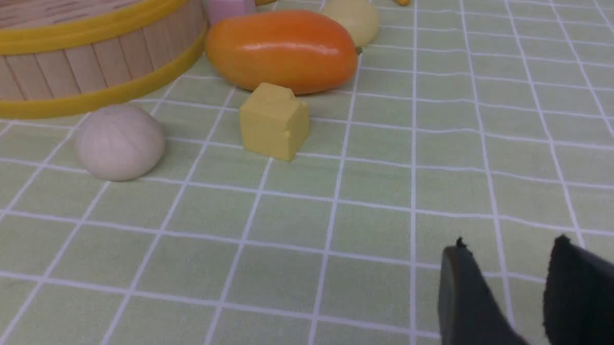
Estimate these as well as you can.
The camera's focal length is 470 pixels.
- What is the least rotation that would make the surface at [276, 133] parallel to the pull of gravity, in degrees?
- 1°
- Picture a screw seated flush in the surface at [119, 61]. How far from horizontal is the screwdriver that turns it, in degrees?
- 0°
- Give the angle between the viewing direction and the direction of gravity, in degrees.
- 46°
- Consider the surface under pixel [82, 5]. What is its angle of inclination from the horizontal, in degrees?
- 5°
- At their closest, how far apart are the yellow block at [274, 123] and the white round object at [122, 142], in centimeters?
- 4.8 cm
